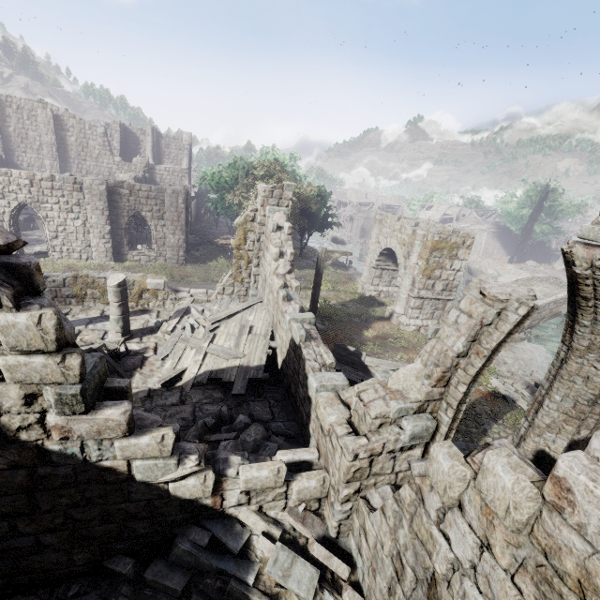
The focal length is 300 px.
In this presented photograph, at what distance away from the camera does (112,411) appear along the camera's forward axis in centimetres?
346

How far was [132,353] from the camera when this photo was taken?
9750 millimetres

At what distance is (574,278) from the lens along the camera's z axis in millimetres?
5031

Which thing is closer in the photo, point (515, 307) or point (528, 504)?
point (528, 504)

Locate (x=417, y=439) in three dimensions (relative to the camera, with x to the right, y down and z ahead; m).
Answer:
(1.76, 2.09, 4.50)

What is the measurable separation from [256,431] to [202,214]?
204ft

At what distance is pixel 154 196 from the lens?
2180 centimetres

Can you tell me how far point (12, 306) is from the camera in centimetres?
276

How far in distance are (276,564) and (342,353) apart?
8.40 meters

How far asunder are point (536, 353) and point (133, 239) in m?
34.7

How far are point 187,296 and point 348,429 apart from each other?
1040cm

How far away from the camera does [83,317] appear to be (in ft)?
37.2

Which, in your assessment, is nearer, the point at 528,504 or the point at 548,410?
the point at 528,504

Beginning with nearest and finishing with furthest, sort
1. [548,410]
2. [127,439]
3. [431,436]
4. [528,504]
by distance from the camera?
[528,504] < [127,439] < [431,436] < [548,410]

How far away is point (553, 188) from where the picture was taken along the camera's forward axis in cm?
4444

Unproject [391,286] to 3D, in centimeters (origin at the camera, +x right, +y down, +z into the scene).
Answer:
(701, -104, 2302)

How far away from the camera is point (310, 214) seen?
106 feet

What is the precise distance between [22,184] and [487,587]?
90.7ft

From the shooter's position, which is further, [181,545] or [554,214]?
[554,214]

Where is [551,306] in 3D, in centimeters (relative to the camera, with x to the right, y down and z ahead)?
(1885, 46, 2247)

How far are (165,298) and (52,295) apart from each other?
4.07m

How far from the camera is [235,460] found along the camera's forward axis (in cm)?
463

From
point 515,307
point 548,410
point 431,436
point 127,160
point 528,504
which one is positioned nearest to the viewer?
point 528,504
